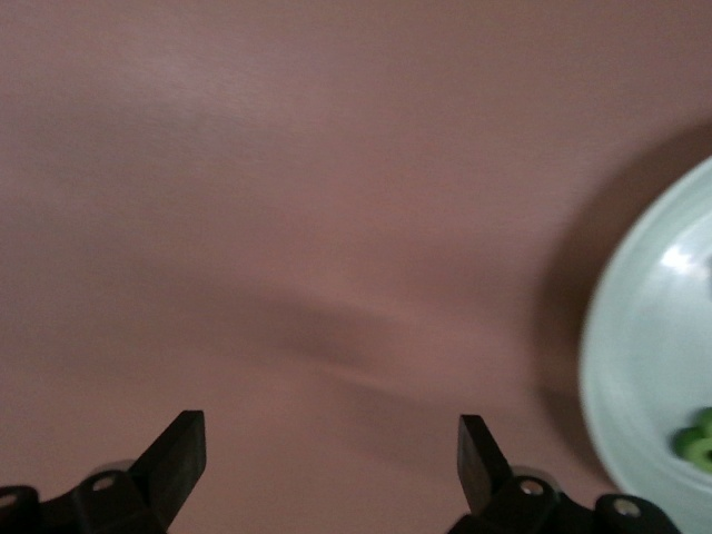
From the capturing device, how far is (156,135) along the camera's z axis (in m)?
0.206

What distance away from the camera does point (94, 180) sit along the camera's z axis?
8.36 inches

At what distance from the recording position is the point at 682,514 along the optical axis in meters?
0.202

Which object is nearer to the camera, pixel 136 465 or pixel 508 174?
pixel 136 465

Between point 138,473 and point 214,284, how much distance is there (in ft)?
0.375

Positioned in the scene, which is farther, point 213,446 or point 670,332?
point 213,446

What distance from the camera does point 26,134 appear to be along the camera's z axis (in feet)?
0.693

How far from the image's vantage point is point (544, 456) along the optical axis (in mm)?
218

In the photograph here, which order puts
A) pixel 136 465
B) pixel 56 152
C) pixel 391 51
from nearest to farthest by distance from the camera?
pixel 136 465
pixel 391 51
pixel 56 152

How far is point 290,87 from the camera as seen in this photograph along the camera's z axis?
7.76 inches

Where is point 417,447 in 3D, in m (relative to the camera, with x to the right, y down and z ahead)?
(0.030, 0.091, 0.223)

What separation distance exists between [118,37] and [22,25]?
0.046 meters

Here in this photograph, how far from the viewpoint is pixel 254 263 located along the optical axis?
0.213 metres

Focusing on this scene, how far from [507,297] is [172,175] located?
0.172 metres

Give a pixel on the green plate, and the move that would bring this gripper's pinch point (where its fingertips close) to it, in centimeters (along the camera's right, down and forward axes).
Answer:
(634, 366), offset (13.9, -1.8, 3.6)

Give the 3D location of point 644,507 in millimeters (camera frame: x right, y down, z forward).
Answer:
(63, 52, 94)

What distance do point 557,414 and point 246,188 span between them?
189 mm

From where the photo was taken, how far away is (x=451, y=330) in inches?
8.30
